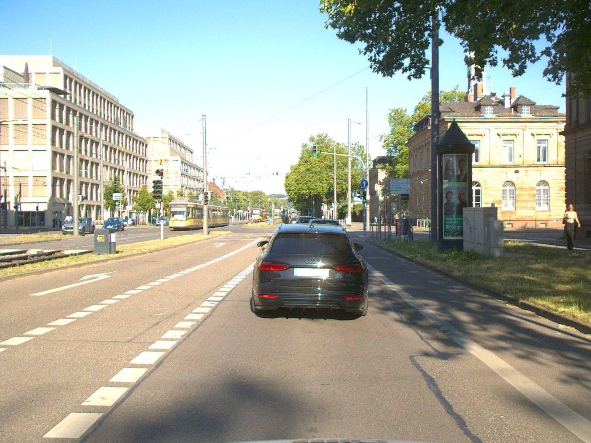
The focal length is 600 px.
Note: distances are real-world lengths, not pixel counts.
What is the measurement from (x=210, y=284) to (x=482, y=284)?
6.21 m

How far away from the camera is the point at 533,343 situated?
7560 millimetres

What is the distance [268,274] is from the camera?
8.87 metres

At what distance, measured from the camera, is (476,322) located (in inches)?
362

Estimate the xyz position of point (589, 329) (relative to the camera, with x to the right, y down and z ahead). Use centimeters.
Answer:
(417, 146, 838)

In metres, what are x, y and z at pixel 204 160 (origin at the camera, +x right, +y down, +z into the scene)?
(-6.82, -4.41, 44.90)

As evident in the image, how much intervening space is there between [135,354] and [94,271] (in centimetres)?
1031

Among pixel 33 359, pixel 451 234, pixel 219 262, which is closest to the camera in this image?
pixel 33 359

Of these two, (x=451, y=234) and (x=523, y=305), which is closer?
(x=523, y=305)

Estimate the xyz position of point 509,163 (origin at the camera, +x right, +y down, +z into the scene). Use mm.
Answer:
(21006, -5397, 58044)

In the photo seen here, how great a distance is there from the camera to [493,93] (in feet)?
198

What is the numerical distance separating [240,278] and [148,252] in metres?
9.36

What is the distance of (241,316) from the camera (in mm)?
9308

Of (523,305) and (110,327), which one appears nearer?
(110,327)

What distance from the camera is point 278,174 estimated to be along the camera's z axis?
5885cm

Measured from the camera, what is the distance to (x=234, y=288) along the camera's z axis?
13.0 m

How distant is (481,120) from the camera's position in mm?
57921

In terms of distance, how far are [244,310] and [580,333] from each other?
16.9 ft

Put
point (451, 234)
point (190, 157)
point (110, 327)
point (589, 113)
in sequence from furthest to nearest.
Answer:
point (190, 157) → point (589, 113) → point (451, 234) → point (110, 327)

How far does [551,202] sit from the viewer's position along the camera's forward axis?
58.2 meters

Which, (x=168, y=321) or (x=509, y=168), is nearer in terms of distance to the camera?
(x=168, y=321)

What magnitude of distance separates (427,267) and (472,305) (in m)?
8.09

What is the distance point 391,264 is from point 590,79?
30.9 ft
